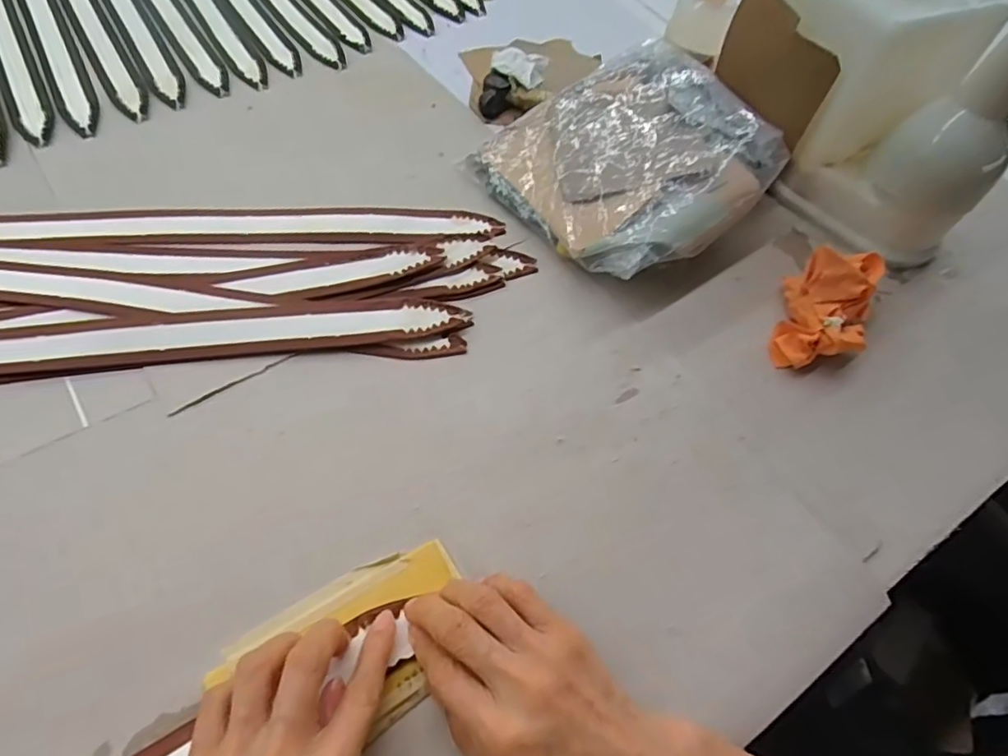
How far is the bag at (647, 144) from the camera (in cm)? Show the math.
Endpoints: (542, 235), (731, 90)
Physical size ~ 20.8 cm
Apparent size = sqrt((731 - 542)**2 + (235 - 90)**2) = 238 px
Focal length ~ 580 px
Distance from the camera = focal length * physical size / apparent size = 580 * 20.8 / 238 = 50.7 cm
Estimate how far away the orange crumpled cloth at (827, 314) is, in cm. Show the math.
Endpoints: (825, 245), (825, 357)
Physical size ~ 8.4 cm
Apparent size = 357 - 245 = 112 px
Distance from the camera = focal length * physical size / apparent size = 580 * 8.4 / 112 = 43.5 cm
